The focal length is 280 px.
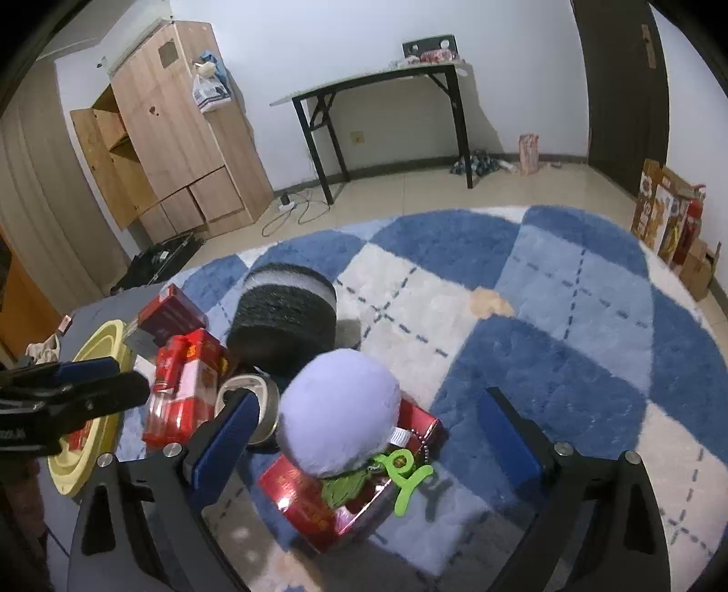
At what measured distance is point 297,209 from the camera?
1.787m

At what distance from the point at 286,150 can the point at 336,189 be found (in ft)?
1.777

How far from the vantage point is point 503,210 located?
0.275 metres

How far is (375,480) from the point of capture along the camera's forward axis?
0.127 metres

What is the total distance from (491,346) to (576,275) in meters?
0.107

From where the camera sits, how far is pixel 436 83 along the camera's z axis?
125.1cm

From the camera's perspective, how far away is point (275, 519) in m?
0.142

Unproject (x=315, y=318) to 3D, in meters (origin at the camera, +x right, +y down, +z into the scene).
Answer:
(-0.033, 0.006, 0.176)

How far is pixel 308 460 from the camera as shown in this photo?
0.120 meters

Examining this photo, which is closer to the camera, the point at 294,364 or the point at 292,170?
the point at 294,364

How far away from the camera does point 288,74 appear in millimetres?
1382

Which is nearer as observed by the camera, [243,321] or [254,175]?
[243,321]

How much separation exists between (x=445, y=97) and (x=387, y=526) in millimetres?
2118

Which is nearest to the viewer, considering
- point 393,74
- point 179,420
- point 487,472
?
point 487,472

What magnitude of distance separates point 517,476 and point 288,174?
234.4cm

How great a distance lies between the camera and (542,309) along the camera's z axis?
181mm

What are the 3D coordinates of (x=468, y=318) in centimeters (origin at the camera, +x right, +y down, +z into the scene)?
(7.6, 0.7, 20.1)
